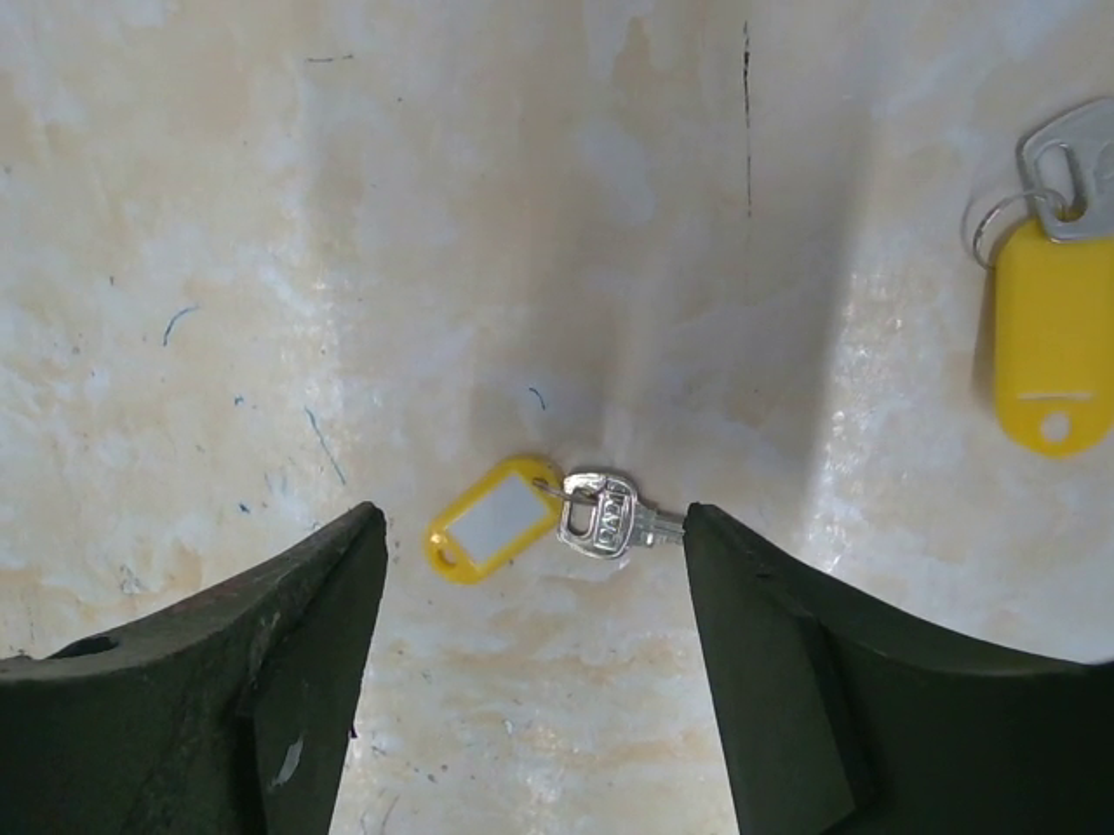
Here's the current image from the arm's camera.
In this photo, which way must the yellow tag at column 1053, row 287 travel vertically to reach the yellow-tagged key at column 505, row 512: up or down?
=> down
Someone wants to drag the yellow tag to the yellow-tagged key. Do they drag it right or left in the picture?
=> left
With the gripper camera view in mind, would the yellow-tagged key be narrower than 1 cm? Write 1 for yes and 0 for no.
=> 0
